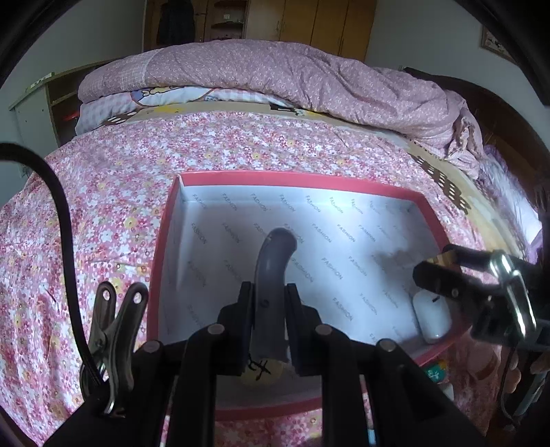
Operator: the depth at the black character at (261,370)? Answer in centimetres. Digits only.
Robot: 10.7
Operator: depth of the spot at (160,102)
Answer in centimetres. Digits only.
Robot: 48.1
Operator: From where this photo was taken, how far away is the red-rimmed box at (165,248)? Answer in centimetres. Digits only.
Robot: 13.4
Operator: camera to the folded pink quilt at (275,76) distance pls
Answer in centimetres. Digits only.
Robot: 48.2
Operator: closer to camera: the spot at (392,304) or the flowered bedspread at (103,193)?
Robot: spot at (392,304)
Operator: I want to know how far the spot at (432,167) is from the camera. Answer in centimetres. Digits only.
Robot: 48.6
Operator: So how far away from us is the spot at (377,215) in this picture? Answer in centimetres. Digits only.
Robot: 21.6
